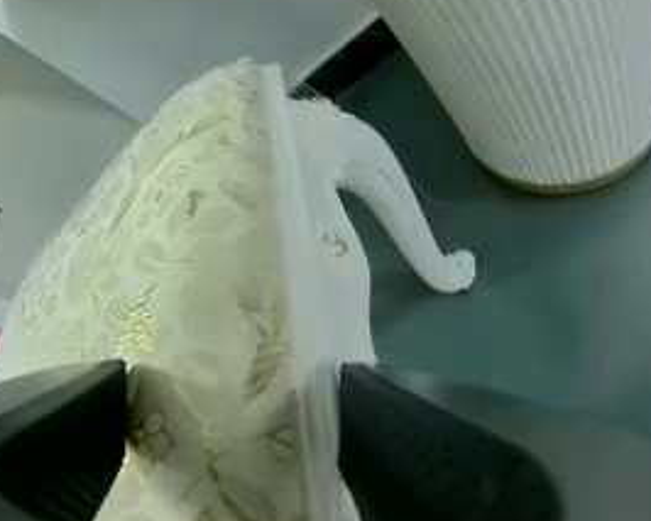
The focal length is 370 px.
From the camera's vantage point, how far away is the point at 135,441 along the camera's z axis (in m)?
0.096

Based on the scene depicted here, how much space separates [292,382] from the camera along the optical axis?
84mm

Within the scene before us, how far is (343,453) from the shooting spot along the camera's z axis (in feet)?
0.312

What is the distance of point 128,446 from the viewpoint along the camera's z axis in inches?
3.82

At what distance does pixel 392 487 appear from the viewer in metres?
0.083
